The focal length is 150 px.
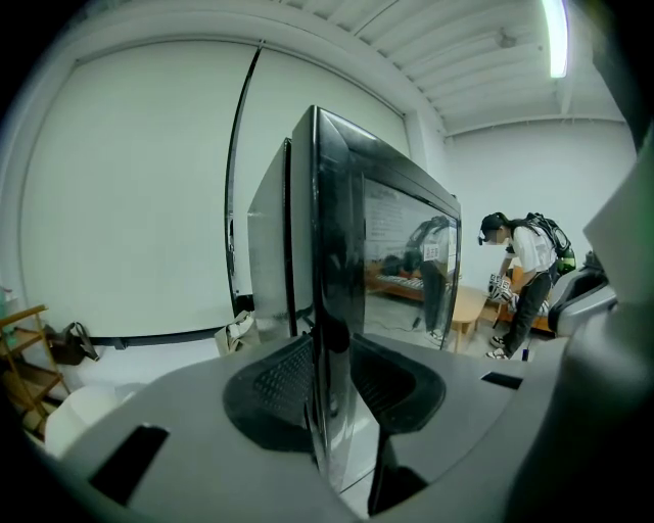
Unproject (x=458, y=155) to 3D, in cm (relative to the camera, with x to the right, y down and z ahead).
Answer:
(202.3, -165.2, 170.4)

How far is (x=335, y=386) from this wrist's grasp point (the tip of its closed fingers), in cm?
4.8

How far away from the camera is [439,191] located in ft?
0.537

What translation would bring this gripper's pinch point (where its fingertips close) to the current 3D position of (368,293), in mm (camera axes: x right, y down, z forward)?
(22, -29, 5)

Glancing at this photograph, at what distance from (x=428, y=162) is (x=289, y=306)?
2064 mm

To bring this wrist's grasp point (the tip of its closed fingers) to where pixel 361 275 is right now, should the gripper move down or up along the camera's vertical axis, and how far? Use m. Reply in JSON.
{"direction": "up", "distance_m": 0.043}

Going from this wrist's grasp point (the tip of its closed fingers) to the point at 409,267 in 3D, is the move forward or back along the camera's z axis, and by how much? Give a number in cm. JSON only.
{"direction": "forward", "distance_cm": 2.9}

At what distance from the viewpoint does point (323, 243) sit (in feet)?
0.310

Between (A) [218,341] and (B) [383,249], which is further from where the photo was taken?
(A) [218,341]

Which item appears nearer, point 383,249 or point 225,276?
point 383,249

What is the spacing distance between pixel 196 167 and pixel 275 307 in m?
0.902

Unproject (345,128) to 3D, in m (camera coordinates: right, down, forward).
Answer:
(0.013, -0.100, 0.094)

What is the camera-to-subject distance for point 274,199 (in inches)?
5.15

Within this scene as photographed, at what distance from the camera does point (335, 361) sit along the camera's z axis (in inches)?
3.97

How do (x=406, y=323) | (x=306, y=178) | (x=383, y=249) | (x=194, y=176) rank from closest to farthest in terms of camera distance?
(x=306, y=178) < (x=383, y=249) < (x=406, y=323) < (x=194, y=176)

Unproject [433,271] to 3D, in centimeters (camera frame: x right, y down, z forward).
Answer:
(13.2, 1.3, 17.2)

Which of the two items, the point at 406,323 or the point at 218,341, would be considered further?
the point at 218,341

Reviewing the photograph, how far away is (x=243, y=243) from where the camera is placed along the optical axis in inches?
30.73

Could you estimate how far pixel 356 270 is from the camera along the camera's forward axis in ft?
0.347

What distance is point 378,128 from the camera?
119.3 centimetres

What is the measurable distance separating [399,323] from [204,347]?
1038 millimetres

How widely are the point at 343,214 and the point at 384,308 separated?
0.086 m

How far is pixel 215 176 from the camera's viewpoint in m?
0.625

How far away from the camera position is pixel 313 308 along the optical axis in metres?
0.098

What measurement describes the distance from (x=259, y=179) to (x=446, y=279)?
952 millimetres

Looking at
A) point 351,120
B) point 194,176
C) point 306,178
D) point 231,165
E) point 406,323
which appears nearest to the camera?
point 306,178
